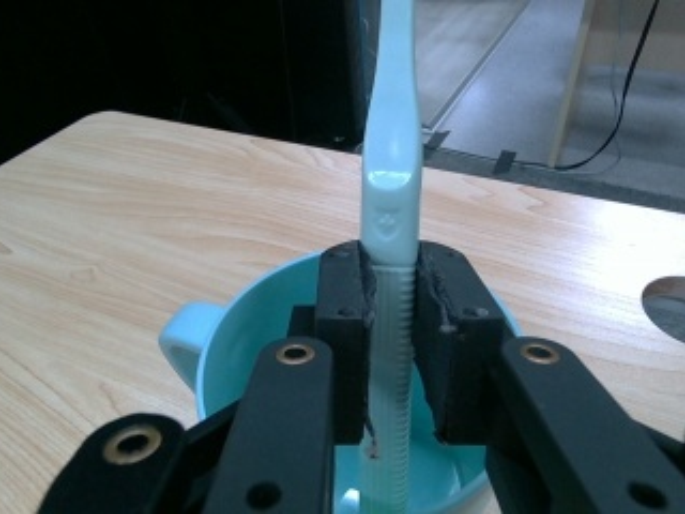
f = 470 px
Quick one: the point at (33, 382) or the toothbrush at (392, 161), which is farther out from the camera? the point at (33, 382)
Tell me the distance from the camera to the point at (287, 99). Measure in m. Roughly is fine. ~1.34m
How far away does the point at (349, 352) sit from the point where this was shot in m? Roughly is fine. ~0.08m
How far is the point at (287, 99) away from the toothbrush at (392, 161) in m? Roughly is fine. ~1.33m
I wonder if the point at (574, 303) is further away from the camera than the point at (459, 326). yep
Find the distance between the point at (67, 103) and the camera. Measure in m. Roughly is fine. ~1.09m
